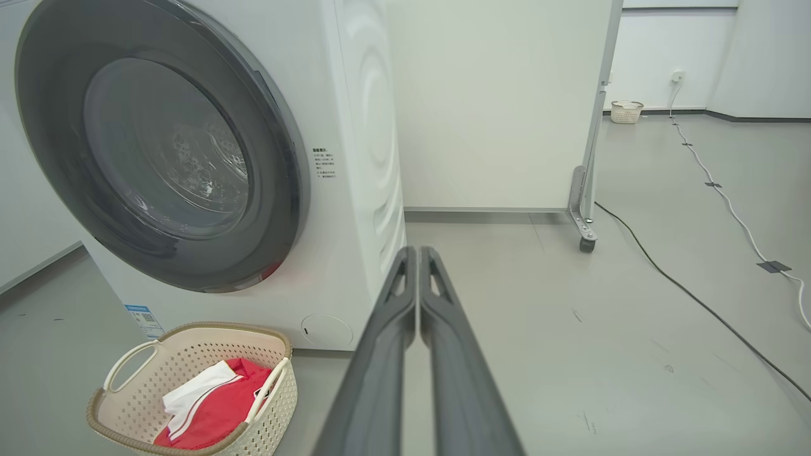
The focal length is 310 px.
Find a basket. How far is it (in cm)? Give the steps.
Pixel: (128, 418)
Opposite edges: (99, 389), (296, 389)
Span in the image = 296 - 99 = 197 px
Real span ~ 32.7 cm
Distance from the camera = focal length * real span / span in the image = 310 * 32.7 / 197 = 51.5 cm
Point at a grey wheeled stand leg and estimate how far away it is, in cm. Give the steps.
Pixel: (578, 179)
Opposite edges: (573, 172), (586, 252)
Span in the image = sqrt((586 - 573)**2 + (252 - 172)**2) = 81 px
Real span ~ 27.3 cm
Distance from the camera = focal length * real span / span in the image = 310 * 27.3 / 81 = 104.5 cm
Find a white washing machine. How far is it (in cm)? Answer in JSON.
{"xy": [204, 147], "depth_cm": 51.1}
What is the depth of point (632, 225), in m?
1.12
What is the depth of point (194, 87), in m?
0.44
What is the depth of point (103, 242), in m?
0.57
